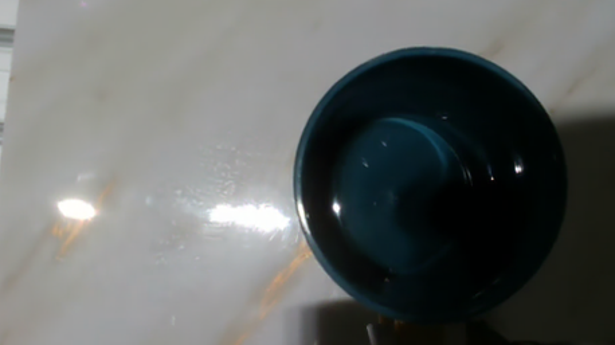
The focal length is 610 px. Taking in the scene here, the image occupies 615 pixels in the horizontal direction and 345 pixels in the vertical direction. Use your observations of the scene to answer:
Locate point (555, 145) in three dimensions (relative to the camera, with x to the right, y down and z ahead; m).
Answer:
(0.074, -0.008, 0.181)

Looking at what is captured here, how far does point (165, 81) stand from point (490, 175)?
154 millimetres

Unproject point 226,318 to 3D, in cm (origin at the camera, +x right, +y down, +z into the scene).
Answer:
(-3.7, 6.8, 27.9)

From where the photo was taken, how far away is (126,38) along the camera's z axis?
291 millimetres

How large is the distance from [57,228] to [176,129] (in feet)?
0.234

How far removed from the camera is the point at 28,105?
28.9 cm

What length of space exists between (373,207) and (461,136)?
0.051m

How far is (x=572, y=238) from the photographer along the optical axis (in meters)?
0.279

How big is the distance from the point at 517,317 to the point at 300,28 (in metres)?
0.169

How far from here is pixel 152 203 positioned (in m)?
0.284

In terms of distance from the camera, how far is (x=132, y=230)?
28.3cm

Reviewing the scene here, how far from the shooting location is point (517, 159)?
0.215 meters

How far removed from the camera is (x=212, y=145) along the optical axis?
286 mm

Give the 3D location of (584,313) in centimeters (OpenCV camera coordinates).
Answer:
(12.9, 6.5, 27.7)

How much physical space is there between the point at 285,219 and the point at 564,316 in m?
0.137

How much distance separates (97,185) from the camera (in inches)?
11.23

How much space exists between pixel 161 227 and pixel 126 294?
0.035 metres

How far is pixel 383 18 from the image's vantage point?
0.948 ft
